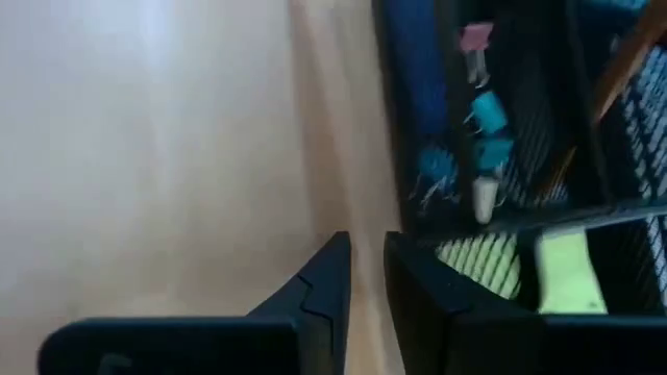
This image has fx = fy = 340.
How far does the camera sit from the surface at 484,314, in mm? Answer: Roughly 59 millimetres from the viewpoint.
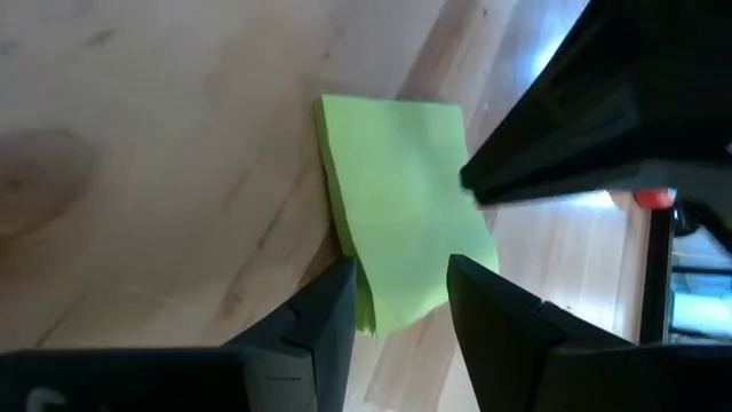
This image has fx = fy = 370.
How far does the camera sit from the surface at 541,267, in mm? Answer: Roughly 225 millimetres from the viewpoint.
